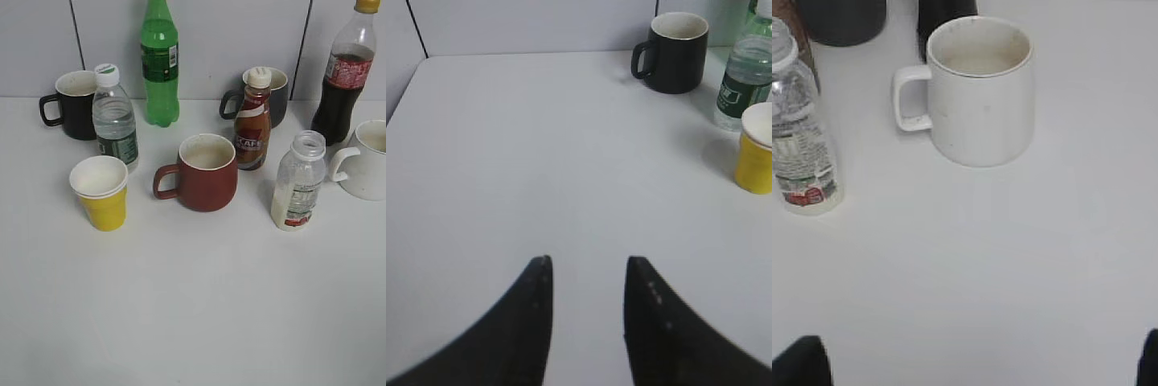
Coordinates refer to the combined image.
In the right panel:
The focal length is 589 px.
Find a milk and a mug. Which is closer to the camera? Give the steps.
Milk: pixel (788, 117), depth ≈ 38.6 cm
Mug: pixel (973, 89), depth ≈ 42.7 cm
Depths: 38.6 < 42.7
Answer: milk
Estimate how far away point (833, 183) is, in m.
0.440
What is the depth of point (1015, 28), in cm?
46.0
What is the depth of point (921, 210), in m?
0.452
